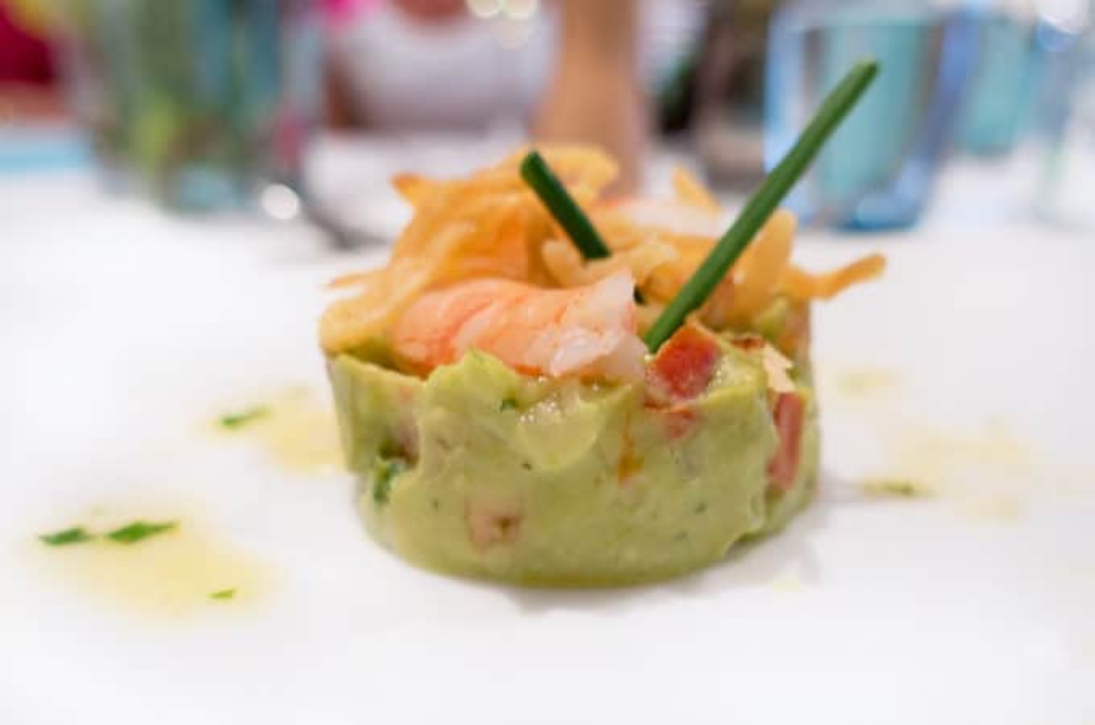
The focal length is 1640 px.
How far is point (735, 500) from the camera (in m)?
0.251
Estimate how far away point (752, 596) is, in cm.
24.4
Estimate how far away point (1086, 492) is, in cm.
27.2
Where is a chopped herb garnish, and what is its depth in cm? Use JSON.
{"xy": [764, 203], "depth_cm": 25.3}
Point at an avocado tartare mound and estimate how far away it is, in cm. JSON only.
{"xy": [572, 385], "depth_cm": 24.1}
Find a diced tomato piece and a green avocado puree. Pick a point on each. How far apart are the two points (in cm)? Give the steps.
Diced tomato piece: at (786, 440), depth ≈ 26.1 cm
Green avocado puree: at (561, 469), depth ≈ 24.1 cm
Offset in the image plane ≈ 3.6 cm
Depth offset = 26.1 - 24.1 = 2.0 cm
Straight-line distance = √(offset in the image plane² + depth offset²) = √(3.6² + 2.0²) = 4.1 cm
